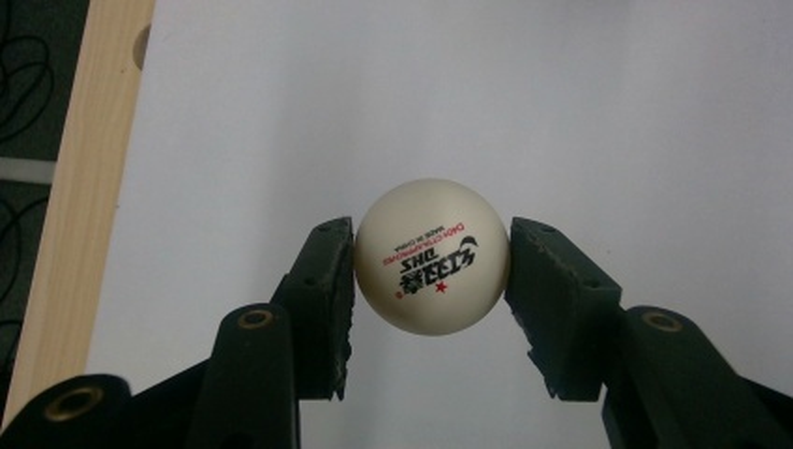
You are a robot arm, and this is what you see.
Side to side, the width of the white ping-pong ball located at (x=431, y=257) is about 3.2 centimetres.
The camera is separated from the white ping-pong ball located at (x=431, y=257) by 7.8 centimetres.
